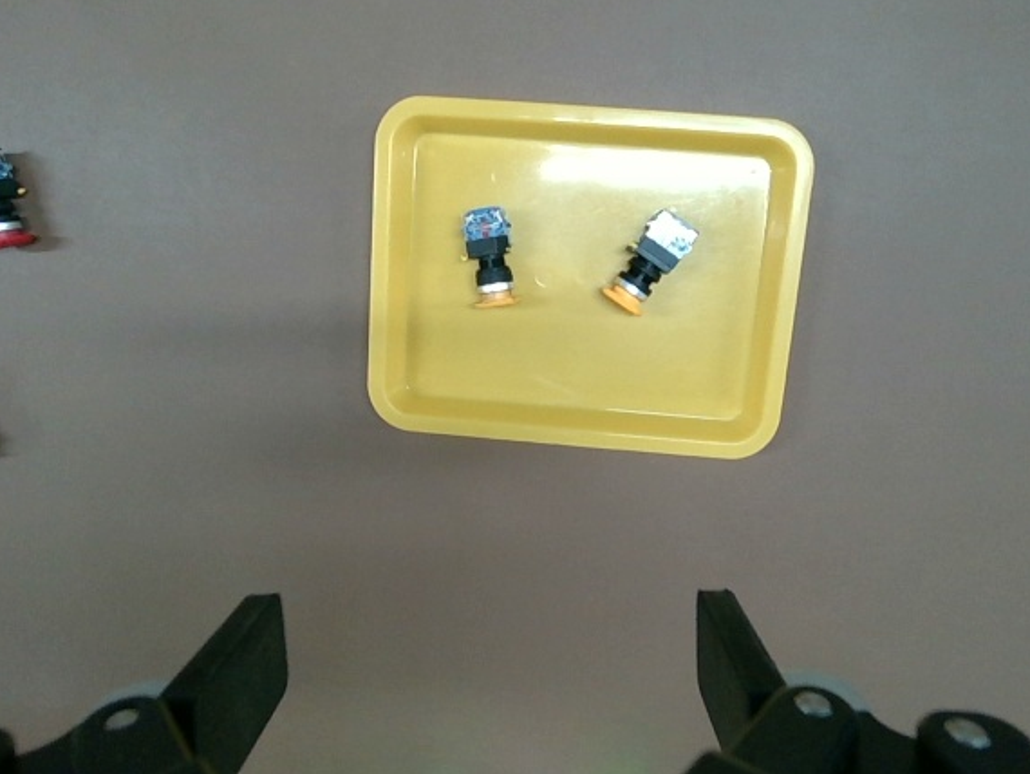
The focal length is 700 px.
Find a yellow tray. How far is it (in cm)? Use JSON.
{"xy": [683, 378], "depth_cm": 58.3}
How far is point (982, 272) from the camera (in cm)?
55.0
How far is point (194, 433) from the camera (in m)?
0.62
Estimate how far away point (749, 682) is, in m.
0.11
